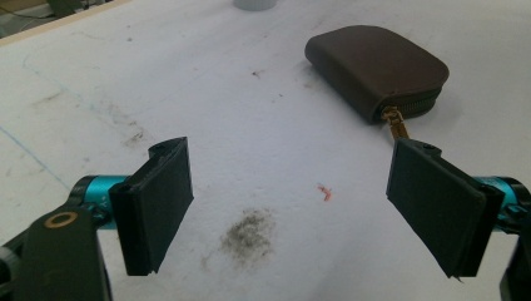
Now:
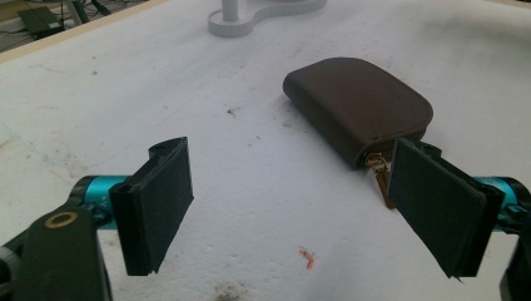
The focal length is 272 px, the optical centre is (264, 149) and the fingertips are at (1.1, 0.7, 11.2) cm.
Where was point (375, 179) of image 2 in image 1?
[390, 132]
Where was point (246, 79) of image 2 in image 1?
[269, 47]
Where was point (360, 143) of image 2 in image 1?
[376, 97]
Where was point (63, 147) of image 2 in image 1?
[106, 99]
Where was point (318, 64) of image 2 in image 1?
[338, 31]
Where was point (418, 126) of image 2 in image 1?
[434, 84]
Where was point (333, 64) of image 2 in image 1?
[353, 31]
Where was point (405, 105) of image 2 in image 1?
[421, 66]
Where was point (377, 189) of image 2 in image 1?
[391, 141]
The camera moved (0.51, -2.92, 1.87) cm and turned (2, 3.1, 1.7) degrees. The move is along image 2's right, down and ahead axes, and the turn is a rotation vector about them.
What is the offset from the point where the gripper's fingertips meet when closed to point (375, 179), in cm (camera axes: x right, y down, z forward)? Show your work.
In image 1: (390, 132)
Lens distortion: small
Without the rotation = (390, 132) rotated by (-2, -3.1, -1.7) degrees = (372, 138)
Parallax in y = 138 - 179 = -41 px
Pixels from centre = 138 - 149 = -11 px
Depth = (focal length · move down - pixels from centre · move ahead) / parallax = (272 · (-2.92) - (-11) · 1.87) / (-41) = (-794.24 - (-20.57)) / (-41) = -773.67 / (-41) = 18.9 cm
Right of the camera = (x - centre x) · depth / focal length = (375 - 264) · 18.9 / 272 = 7.7 cm
Down from the camera = (y - centre y) · depth / focal length = (179 - 149) · 18.9 / 272 = 2.1 cm
Offset = (right, down, depth) - fingertips = (7.7, 2.1, 18.9) - (1.1, 0.7, 11.2) = (6.6, 1.4, 7.7) cm
Between the fingers? no
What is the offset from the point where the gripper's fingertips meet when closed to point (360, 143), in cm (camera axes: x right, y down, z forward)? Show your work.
In image 1: (376, 97)
Lens distortion: small
Without the rotation = (376, 97) rotated by (-2, -3.1, -1.7) degrees = (357, 105)
Parallax in y = 105 - 143 = -38 px
Pixels from centre = 105 - 149 = -44 px
Depth = (focal length · move down - pixels from centre · move ahead) / parallax = (272 · (-2.92) - (-44) · 1.87) / (-38) = (-794.24 - (-82.28)) / (-38) = -711.96 / (-38) = 18.7 cm
Right of the camera = (x - centre x) · depth / focal length = (360 - 264) · 18.7 / 272 = 6.6 cm
Down from the camera = (y - centre y) · depth / focal length = (143 - 149) · 18.7 / 272 = -0.4 cm
Offset = (right, down, depth) - fingertips = (6.6, -0.4, 18.7) - (1.1, 0.7, 11.2) = (5.5, -1.1, 7.5) cm
Between the fingers? no
